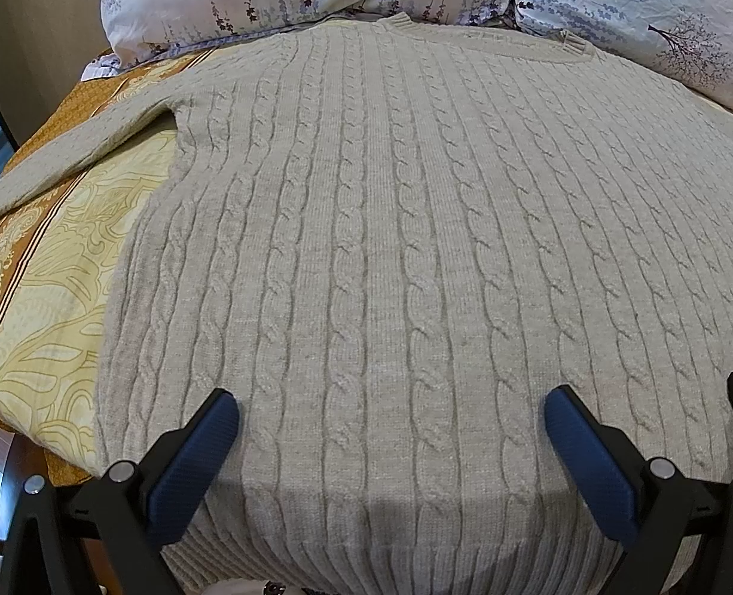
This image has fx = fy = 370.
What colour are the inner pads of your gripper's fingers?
The inner pads are blue.
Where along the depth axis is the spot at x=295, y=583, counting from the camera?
Around 9.4 cm.
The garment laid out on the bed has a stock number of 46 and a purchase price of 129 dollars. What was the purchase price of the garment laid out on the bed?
129 dollars
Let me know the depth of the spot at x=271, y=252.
Around 14.1 cm.
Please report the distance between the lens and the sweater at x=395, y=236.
Around 14.0 cm.
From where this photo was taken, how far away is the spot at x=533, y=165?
Around 16.3 cm.
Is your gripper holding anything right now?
No, my gripper's jaws are open and hold nothing between them, with the knitted garment lying in front of them.
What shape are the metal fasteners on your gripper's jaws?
They are round.
